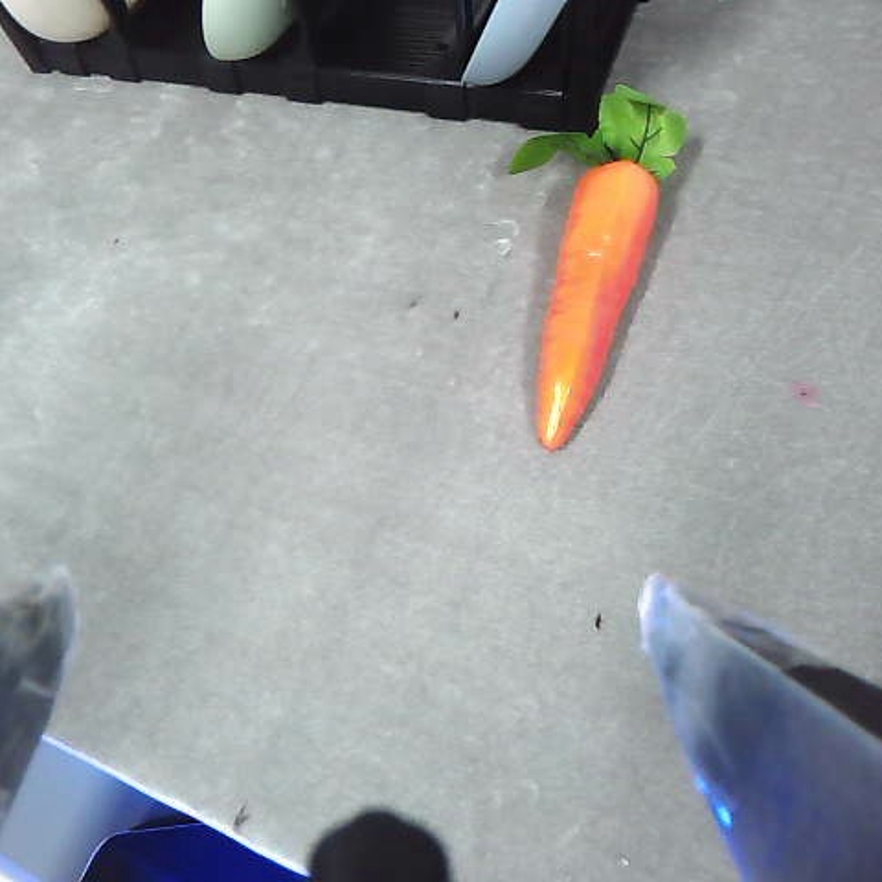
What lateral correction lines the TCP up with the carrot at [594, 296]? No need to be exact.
Should be 10 cm to the right.
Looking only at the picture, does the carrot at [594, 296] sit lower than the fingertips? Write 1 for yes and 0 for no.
0.
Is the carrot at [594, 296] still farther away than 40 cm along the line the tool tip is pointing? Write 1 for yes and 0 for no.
0
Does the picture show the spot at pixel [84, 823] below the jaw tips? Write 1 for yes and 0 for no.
1.
